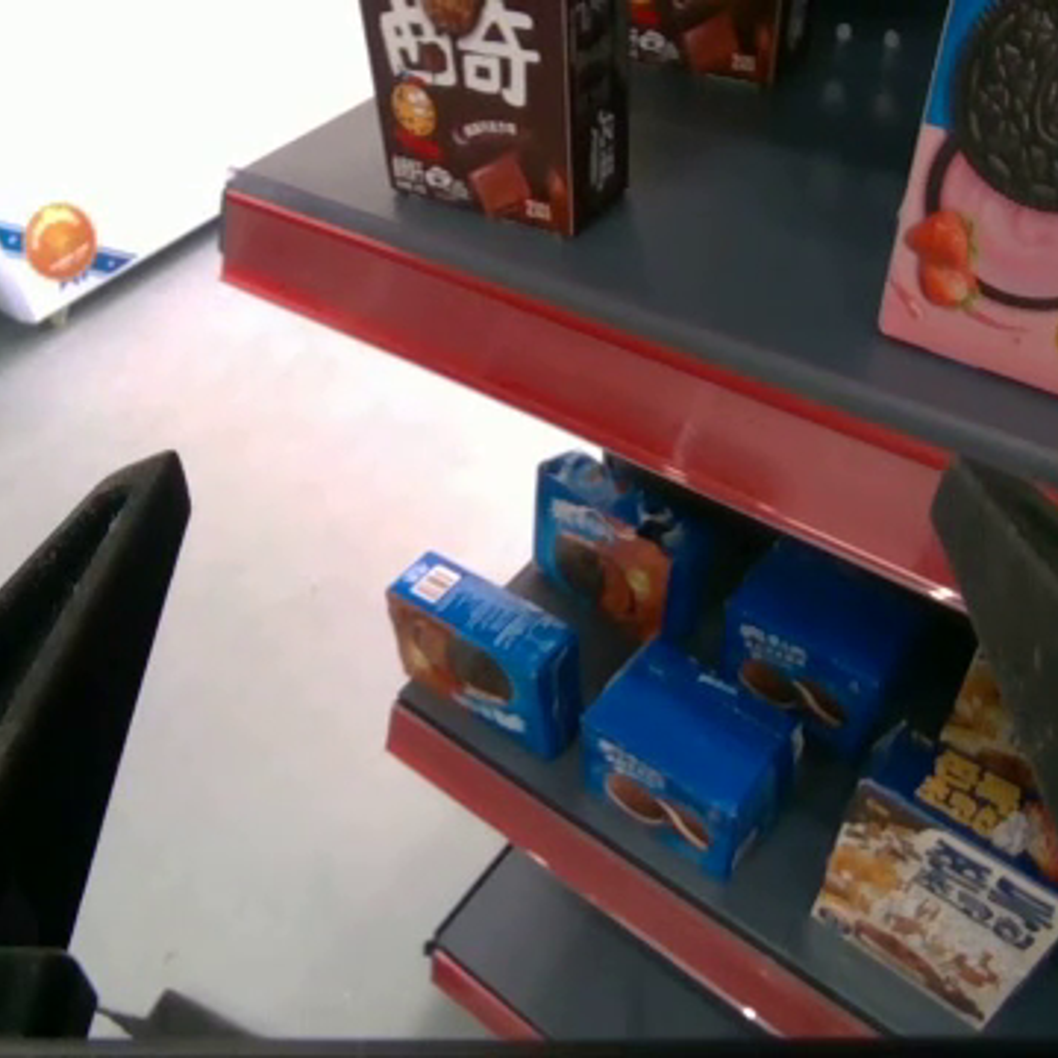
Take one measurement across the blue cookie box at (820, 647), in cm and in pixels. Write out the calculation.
Real size: about 11.3 cm
Edges: (729, 602), (895, 684)
Size in pixels = sqrt((895 - 729)^2 + (684 - 602)^2) = 185 px
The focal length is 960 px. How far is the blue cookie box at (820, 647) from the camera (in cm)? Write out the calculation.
Depth = focal length * real size / size in pixels = 960 * 11.3 / 185 = 58.6 cm
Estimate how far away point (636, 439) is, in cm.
33.9
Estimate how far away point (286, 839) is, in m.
1.181
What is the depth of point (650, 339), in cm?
32.2
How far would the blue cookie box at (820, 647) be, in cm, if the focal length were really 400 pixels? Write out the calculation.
Depth = focal length * real size / size in pixels = 400 * 11.3 / 185 = 24.4 cm
